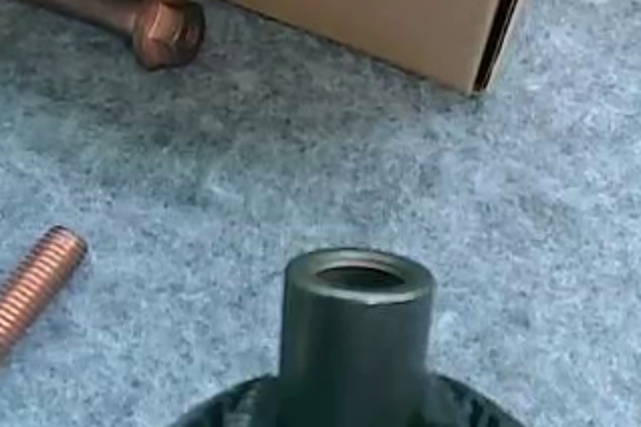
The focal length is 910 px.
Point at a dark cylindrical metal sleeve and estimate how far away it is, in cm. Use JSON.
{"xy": [359, 305], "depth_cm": 10.8}
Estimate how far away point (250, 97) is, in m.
0.223
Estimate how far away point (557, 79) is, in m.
0.231
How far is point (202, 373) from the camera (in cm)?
19.8
